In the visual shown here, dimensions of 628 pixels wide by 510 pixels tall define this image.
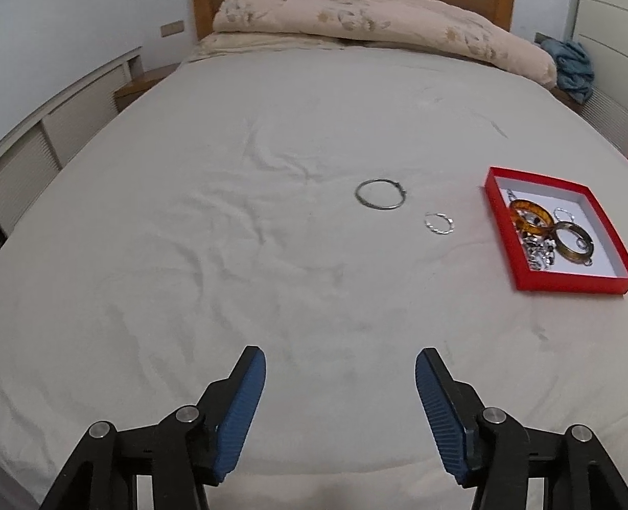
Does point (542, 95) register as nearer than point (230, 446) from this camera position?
No

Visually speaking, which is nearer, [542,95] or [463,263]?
[463,263]

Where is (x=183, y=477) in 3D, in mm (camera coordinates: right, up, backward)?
(-30, -48, -53)

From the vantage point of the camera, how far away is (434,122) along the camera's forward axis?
0.595 metres

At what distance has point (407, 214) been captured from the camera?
395mm

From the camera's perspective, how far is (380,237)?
1.206 ft

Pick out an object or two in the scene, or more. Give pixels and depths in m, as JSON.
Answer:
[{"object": "red box", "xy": [574, 284], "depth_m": 0.281}]

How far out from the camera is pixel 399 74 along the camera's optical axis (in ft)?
2.819

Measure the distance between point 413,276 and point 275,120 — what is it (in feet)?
1.520

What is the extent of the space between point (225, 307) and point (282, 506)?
0.654ft

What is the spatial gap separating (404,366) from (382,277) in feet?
0.338

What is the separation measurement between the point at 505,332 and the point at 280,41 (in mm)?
1439

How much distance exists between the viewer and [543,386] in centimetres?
22.4

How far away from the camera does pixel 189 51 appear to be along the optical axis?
1.592m

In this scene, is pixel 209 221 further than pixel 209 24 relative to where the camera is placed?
No

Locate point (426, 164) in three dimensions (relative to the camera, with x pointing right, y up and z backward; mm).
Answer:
(181, 149, -476)

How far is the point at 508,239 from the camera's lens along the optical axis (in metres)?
0.335

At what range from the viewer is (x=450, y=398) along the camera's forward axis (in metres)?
0.079
